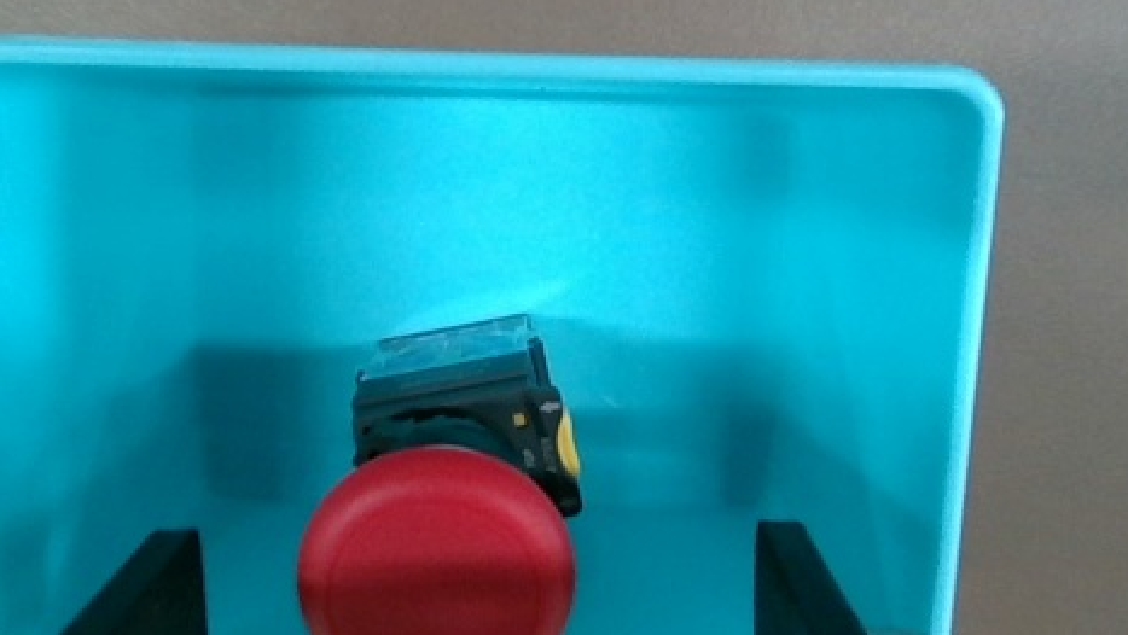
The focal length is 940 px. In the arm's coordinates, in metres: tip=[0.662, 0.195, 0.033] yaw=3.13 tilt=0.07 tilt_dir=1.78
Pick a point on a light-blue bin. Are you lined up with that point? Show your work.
Light-blue bin: at (737, 245)
Spot straight below the gripper: (485, 547)
Gap right in the picture ≈ 0.053 m
Gap up in the picture ≈ 0.044 m
Picture right, in the arm's axes = (cos(yaw), sin(yaw)) = (cos(3.13), sin(3.13)) = (-1.000, 0.012)
Picture up, in the arm's axes = (-sin(yaw), cos(yaw)) = (-0.012, -1.000)
Move = gap right × picture right + gap up × picture up = 0.053 × (-1.000, 0.012) + 0.044 × (-0.012, -1.000) = (-0.054, -0.043) m
Goal = tip + move = (0.662, 0.195) + (-0.054, -0.043) = (0.608, 0.152) m
Length of the move = √((-0.054)² + (-0.043)²) = 0.069 m
Lined up (within 0.02 m)? 0.069 ≥ 0.02, so no
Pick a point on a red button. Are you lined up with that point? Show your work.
Red button: at (435, 556)
Spot straight below the gripper: (485, 547)
Gap right in the picture ≈ -0.004 m
Gap up in the picture ≈ 0.019 m
Picture right, in the arm's axes = (cos(yaw), sin(yaw)) = (cos(3.13), sin(3.13)) = (-1.000, 0.012)
Picture up, in the arm's axes = (-sin(yaw), cos(yaw)) = (-0.012, -1.000)
Move = gap right × picture right + gap up × picture up = -0.004 × (-1.000, 0.012) + 0.019 × (-0.012, -1.000) = (0.004, -0.019) m
Goal = tip + move = (0.662, 0.195) + (0.004, -0.019) = (0.666, 0.176) m
Length of the move = √(0.004² + (-0.019)²) = 0.019 m
Lined up (within 0.02 m)? 0.019 < 0.02, so yes
